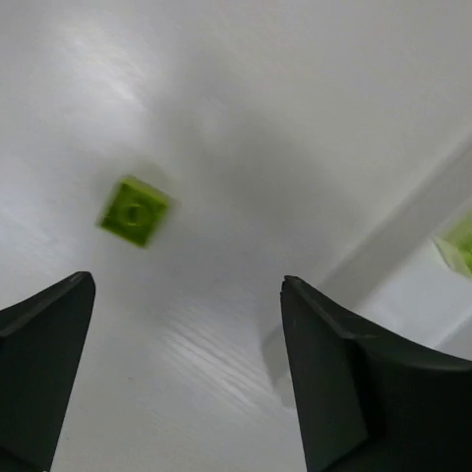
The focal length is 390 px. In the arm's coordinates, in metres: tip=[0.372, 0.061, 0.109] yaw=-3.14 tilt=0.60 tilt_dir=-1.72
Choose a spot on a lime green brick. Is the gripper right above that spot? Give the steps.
Lime green brick: at (136, 210)
Where the gripper would land: (174, 220)
Gap right in the picture: about -0.022 m
Gap up in the picture: about 0.011 m
Picture right, in the arm's axes = (cos(yaw), sin(yaw)) = (cos(-3.14), sin(-3.14)) = (-1.000, -0.002)
Picture up, in the arm's axes = (-sin(yaw), cos(yaw)) = (0.002, -1.000)
Move = gap right * picture right + gap up * picture up = -0.022 * (-1.000, -0.002) + 0.011 * (0.002, -1.000) = (0.022, -0.011) m
Target = tip + move = (0.372, 0.061) + (0.022, -0.011) = (0.394, 0.050) m
Length of the move = sqrt(0.022^2 + (-0.011)^2) = 0.025 m
Lined up (within 0.02 m)? 0.025 >= 0.02, so no
